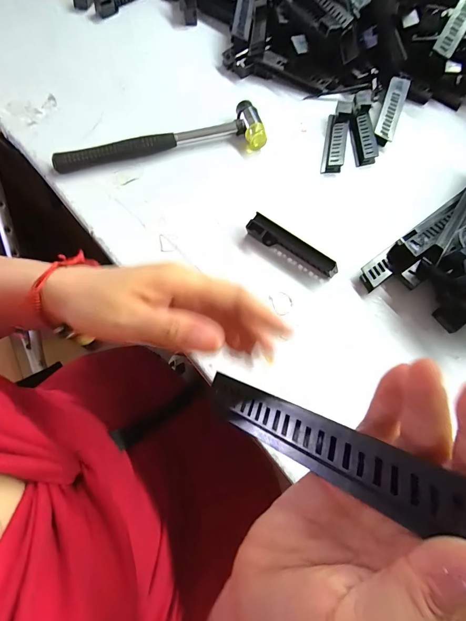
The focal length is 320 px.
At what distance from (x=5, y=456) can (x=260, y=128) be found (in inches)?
14.86

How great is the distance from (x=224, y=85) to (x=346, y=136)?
0.283m

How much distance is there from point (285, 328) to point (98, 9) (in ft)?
1.840

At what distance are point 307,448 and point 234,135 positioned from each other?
35.6 centimetres

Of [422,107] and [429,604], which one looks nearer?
[429,604]

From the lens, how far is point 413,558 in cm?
9.9

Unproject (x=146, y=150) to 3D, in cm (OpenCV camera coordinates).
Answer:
(-9.8, -18.2, 36.0)

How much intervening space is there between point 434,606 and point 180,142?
0.409 meters

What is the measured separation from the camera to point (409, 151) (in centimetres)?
39.3

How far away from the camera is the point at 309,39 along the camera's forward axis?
1.296ft

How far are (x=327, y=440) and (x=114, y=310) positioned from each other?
132mm

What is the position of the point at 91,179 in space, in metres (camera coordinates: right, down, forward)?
(-0.158, -0.147, 0.355)

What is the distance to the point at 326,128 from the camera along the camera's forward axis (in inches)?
15.17

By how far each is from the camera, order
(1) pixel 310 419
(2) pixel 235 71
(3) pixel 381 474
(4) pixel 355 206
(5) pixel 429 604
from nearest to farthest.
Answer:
1. (5) pixel 429 604
2. (3) pixel 381 474
3. (1) pixel 310 419
4. (4) pixel 355 206
5. (2) pixel 235 71

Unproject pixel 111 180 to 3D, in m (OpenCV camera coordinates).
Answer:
(-0.136, -0.146, 0.354)

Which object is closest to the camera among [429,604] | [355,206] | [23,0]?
[429,604]

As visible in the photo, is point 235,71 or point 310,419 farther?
point 235,71

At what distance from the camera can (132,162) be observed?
1.190 feet

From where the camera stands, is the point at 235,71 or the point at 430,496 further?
the point at 235,71

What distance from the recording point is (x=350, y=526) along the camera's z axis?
0.133 m

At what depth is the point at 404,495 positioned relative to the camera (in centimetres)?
11.1

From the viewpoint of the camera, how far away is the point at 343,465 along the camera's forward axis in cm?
12.8

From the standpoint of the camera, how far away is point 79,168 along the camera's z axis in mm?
355
